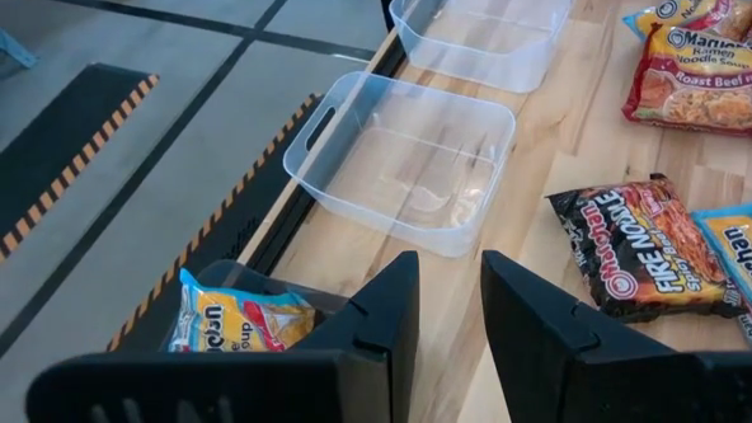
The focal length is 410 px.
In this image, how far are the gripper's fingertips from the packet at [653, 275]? It measures 29.1 centimeters.
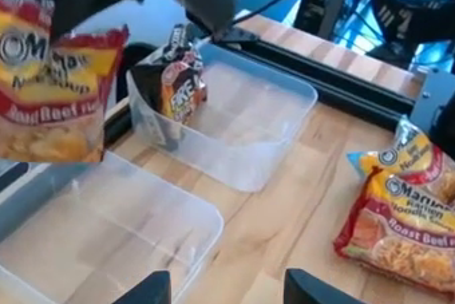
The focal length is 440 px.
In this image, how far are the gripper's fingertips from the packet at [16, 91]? It measures 22.5 centimeters.
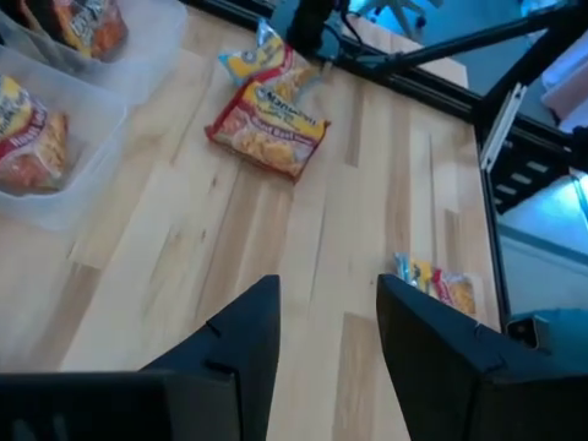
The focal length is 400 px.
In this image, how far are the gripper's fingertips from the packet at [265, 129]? It measures 44.1 centimeters.
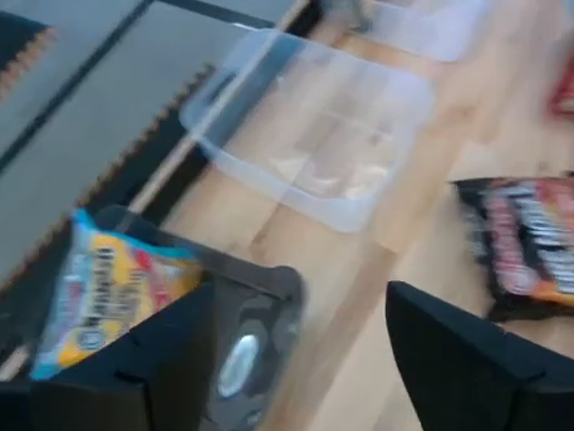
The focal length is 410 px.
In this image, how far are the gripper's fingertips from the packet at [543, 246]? It measures 29.8 centimeters.
